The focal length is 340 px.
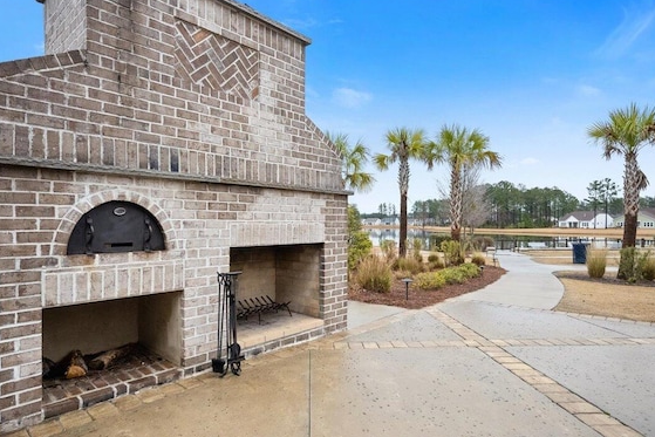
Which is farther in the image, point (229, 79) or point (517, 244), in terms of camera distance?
point (517, 244)

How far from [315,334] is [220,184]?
2712mm

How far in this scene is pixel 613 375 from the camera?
3.89 metres

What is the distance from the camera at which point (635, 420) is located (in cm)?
292

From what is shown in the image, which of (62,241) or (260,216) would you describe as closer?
(62,241)

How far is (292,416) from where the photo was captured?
2.98 metres

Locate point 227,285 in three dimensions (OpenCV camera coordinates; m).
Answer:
(-1.15, 0.77, 3.96)

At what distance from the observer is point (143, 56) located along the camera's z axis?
3451 mm

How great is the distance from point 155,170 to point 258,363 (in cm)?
257

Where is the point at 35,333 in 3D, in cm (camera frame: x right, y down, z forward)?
(-237, 93, 281)

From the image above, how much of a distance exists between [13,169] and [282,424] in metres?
2.96

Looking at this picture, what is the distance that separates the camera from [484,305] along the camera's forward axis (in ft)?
25.4

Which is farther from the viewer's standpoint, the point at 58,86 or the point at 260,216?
the point at 260,216

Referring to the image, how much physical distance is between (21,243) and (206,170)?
1722 millimetres

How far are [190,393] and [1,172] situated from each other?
2512mm

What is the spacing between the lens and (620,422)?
9.47 feet

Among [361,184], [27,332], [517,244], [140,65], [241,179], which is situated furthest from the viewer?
[517,244]

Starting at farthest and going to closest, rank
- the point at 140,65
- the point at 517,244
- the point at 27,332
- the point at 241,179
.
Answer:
the point at 517,244, the point at 241,179, the point at 140,65, the point at 27,332

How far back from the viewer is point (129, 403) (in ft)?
10.7

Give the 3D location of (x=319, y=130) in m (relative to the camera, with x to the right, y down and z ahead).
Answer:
(-0.12, -1.37, 5.31)

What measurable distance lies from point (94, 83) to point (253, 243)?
2304 mm

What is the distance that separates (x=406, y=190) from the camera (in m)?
16.1

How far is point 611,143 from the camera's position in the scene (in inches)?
479
